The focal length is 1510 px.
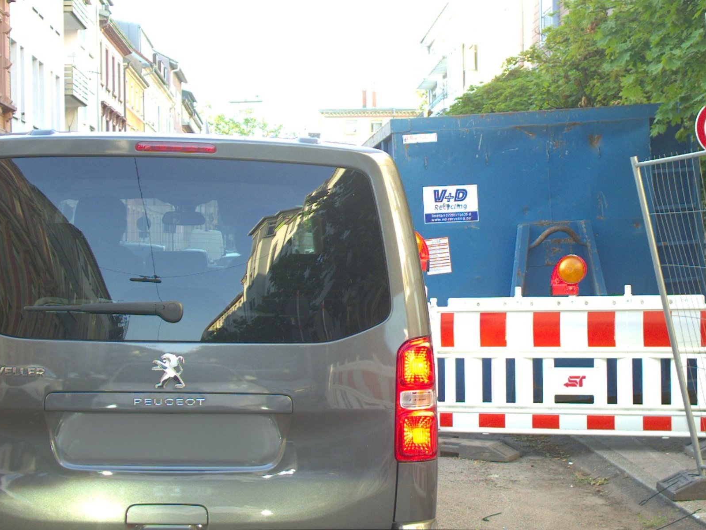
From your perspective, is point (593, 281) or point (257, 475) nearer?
point (257, 475)

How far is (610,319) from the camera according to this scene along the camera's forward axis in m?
10.7

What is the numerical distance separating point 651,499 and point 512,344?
166cm

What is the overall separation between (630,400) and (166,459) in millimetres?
8203

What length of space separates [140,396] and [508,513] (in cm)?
442

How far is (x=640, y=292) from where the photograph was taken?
1241 centimetres

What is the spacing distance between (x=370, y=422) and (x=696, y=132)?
825cm

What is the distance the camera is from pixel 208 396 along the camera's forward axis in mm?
4783

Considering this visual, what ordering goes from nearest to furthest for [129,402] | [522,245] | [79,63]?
[129,402]
[522,245]
[79,63]

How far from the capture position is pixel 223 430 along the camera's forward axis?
485cm

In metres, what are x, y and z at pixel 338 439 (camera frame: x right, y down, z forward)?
(-0.05, 0.55, 4.85)

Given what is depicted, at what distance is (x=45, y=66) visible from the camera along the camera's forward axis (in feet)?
145

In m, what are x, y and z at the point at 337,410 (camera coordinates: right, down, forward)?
(-0.05, 0.46, 4.85)

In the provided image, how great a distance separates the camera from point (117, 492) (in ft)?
15.6

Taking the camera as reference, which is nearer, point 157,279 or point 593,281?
point 157,279

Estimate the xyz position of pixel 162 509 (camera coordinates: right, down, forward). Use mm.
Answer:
(-601, 767, 4779)

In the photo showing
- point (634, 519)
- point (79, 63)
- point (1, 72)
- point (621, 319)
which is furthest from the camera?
point (79, 63)

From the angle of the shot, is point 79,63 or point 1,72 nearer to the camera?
point 1,72

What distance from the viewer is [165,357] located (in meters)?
4.80

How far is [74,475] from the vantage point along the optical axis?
189 inches

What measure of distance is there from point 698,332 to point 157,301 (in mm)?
6357

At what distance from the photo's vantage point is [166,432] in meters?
4.85

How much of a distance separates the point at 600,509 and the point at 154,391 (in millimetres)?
4852
